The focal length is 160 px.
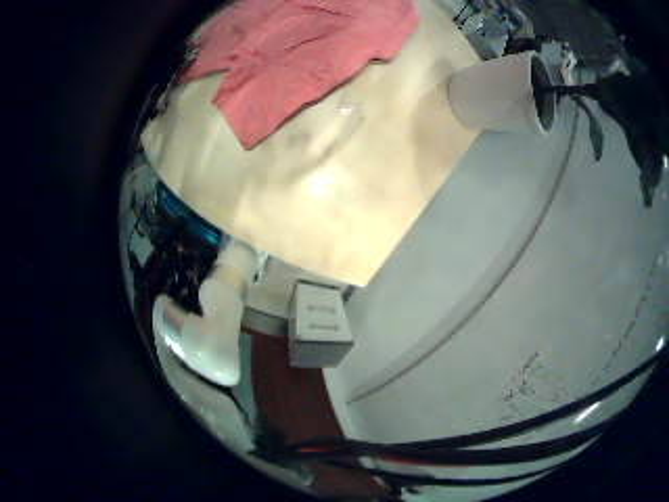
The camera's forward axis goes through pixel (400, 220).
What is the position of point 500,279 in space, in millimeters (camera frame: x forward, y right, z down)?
(583, 428, 251)

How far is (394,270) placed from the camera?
1.031m

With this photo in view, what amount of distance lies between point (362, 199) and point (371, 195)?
2.1 cm

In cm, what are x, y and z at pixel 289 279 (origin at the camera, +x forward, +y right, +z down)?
(108.5, -93.5, 48.5)

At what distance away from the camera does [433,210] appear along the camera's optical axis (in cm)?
100.5

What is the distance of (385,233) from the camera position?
403 millimetres

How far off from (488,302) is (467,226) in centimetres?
38.8

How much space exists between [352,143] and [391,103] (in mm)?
119

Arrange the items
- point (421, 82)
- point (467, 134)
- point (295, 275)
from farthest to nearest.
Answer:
point (295, 275), point (467, 134), point (421, 82)

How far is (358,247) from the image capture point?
0.385 metres

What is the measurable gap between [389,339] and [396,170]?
968mm

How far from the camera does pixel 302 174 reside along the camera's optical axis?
262 millimetres

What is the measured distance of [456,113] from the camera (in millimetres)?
334

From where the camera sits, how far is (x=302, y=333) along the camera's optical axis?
71.8 centimetres

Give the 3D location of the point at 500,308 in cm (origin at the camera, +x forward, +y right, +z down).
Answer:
(52.1, 40.4, 35.7)

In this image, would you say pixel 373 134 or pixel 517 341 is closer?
pixel 373 134

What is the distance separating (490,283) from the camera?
1.989 ft

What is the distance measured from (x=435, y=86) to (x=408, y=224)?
358 mm

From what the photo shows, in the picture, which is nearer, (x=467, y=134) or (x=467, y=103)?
(x=467, y=103)

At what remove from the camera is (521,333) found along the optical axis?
1.367 ft

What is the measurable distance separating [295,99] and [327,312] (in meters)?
1.240

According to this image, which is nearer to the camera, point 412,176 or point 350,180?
point 350,180

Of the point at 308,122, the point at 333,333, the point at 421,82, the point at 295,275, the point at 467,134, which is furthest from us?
the point at 295,275
